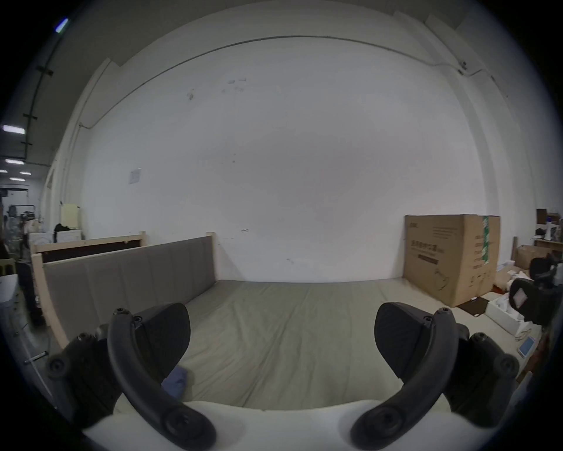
(1) Tell me the distance from the viewpoint to the point at (x=154, y=139). (in inches) Leave out the unit.
Solution: 51.9
(2) Distance between the point at (x=423, y=183) and the point at (x=381, y=116) please
(in inches) Leave out the unit.
Solution: 26.2
(3) Estimate, in the real 3D scene, the distance from the point at (x=410, y=182) to the point at (x=291, y=133). (in inches) Leave out the unit.
Solution: 41.1
(4) For this image, determine the depth of the point at (x=381, y=116). (in inches) Leave out the unit.
Solution: 41.8
(5) Is the separation between the point at (x=423, y=183) and the camera under 30 inches? (Y/N)
Solution: N
(6) Checking: how far is the point at (x=410, y=182) from my camera right now, in inches? Leave out the unit.
Solution: 41.7
(7) Can you tell how far the point at (x=228, y=237) is from the camera, in inches? Leave out the unit.
Solution: 49.1
